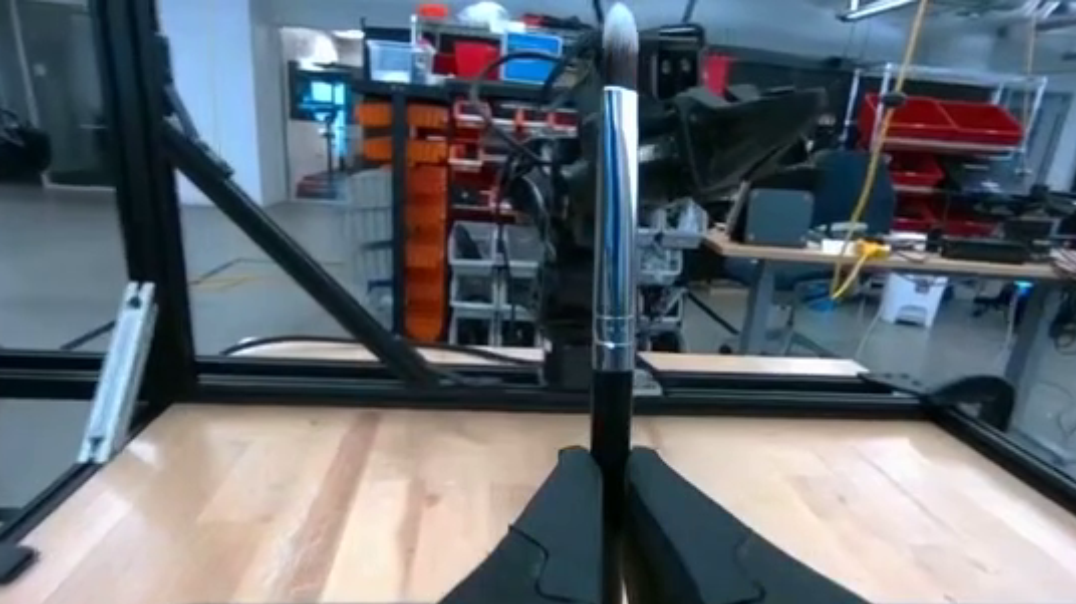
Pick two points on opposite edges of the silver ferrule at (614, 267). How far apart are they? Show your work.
Real span ≈ 4.3 cm
Edge pixels: (613, 370), (617, 87)
Span in pixels = √((617 - 613)² + (370 - 87)²) = 283 px
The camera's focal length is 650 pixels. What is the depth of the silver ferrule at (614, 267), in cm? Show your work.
Depth = focal length × real span / span in pixels = 650 × 4.3 / 283 = 9.9 cm
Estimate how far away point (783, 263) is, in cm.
241.0
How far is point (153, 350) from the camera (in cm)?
54.5
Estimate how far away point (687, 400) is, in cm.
61.5
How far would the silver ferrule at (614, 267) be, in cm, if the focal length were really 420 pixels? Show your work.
Depth = focal length × real span / span in pixels = 420 × 4.3 / 283 = 6.4 cm
